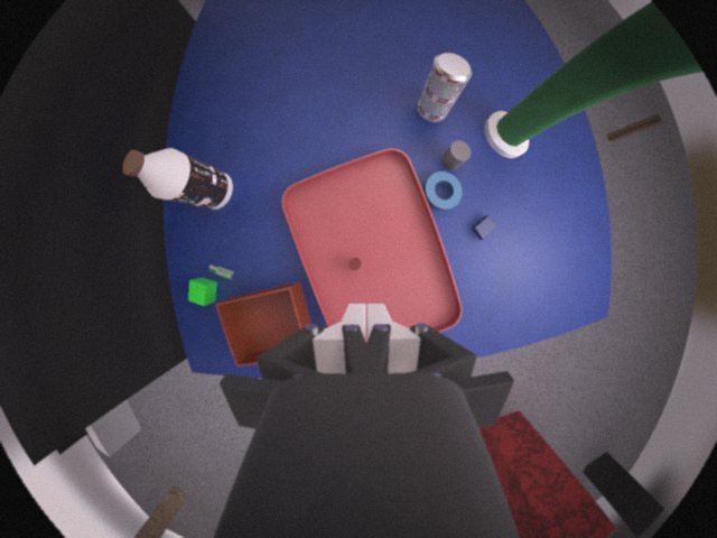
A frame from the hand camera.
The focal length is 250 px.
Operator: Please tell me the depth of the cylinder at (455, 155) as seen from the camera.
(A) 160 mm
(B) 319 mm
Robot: B
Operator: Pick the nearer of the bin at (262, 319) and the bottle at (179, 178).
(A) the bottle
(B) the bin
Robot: A
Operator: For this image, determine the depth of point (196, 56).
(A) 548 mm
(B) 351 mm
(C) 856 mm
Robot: B
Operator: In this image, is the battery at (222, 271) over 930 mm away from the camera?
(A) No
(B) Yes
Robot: A
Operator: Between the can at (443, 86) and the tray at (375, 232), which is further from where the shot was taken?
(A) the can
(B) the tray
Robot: B
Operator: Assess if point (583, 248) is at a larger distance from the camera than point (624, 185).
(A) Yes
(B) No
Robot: B
